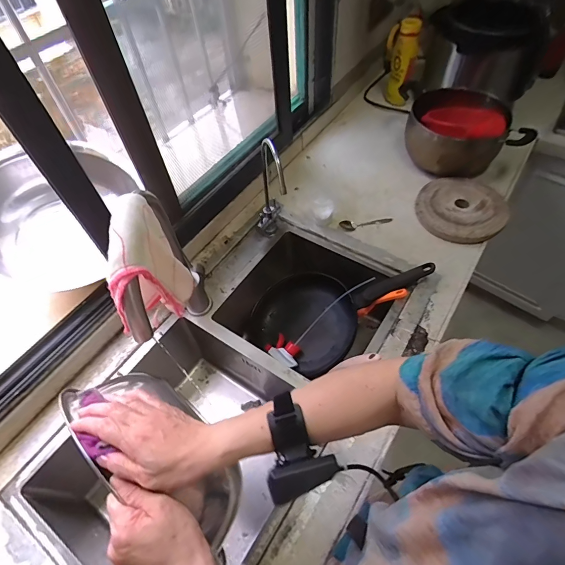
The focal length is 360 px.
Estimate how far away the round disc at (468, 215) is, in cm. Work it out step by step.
Edge pixels: (414, 211), (510, 211)
Actual size across the line of sight ≈ 24.1 cm
Size in the image = 510 - 414 = 96 px
Depth = focal length · actual size / size in the image = 360 · 24.1 / 96 = 90.4 cm
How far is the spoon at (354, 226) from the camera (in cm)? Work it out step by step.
Edge pixels: (338, 223), (392, 221)
Actual size across the line of sight ≈ 13.4 cm
Size in the image = √((392 - 338)² + (223 - 221)²) = 54 px
Depth = focal length · actual size / size in the image = 360 · 13.4 / 54 = 89.3 cm
